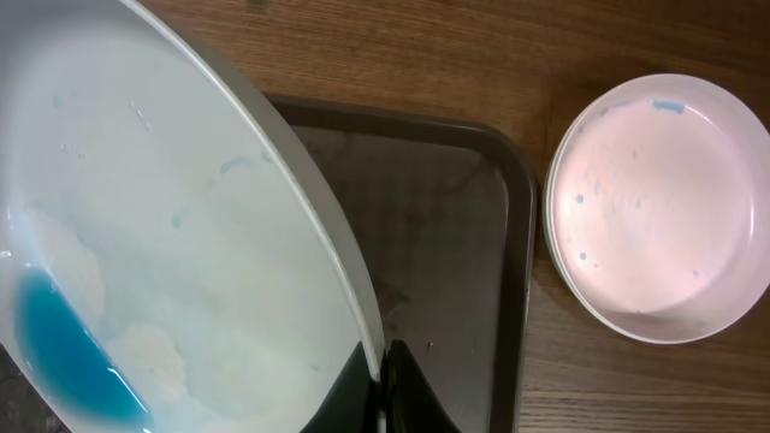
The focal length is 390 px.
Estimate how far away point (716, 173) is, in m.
0.291
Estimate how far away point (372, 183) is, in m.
0.261
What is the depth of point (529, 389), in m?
0.271
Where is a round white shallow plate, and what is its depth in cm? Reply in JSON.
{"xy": [658, 193], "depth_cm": 28.6}
